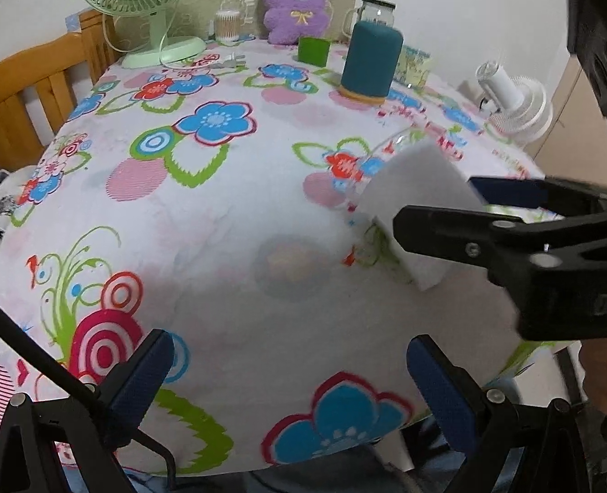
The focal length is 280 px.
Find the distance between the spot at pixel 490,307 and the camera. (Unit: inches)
6.6 inches.

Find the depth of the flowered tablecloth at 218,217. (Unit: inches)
7.2 inches.

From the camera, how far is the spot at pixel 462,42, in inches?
23.6 inches.

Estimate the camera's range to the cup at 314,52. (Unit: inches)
14.6 inches.

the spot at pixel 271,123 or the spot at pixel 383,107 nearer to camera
The spot at pixel 271,123.

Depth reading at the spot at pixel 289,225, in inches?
7.3 inches.

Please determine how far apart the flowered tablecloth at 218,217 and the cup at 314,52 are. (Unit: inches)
14.0 inches.

